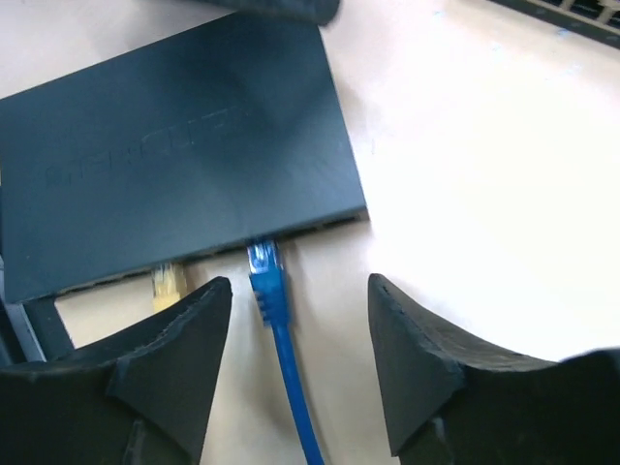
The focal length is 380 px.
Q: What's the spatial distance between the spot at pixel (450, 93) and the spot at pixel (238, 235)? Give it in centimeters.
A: 10.8
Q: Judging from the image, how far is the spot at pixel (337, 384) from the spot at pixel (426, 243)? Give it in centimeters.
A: 6.7
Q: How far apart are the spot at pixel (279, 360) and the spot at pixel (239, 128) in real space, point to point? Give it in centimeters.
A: 9.4
